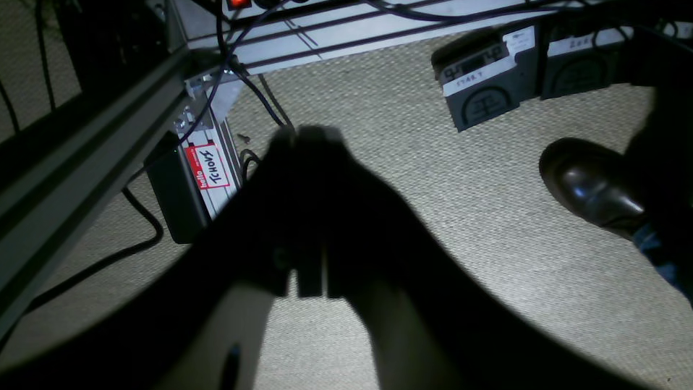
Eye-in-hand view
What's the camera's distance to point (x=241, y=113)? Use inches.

23.5in.

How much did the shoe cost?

I can't tell its price from a photo.

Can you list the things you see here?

I can see a dark gripper, a shoe, black cables, metal framing, a red and white label and some dark blocks with pale labels on a carpet.

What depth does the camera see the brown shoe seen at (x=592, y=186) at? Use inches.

24.4in.

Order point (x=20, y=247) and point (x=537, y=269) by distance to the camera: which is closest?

Point (x=20, y=247).

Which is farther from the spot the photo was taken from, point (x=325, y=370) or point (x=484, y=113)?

Point (x=325, y=370).

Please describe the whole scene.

The camera looks down at a beige-grey carpeted floor, with a dark, blurry gripper in the foreground. Metal framing and black cables run along the left and top, and dark blocks with labels sit near the upper right. Someone's shiny dark shoe and a bit of blue clothing show at the right edge.

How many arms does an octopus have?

An octopus has eight arms.

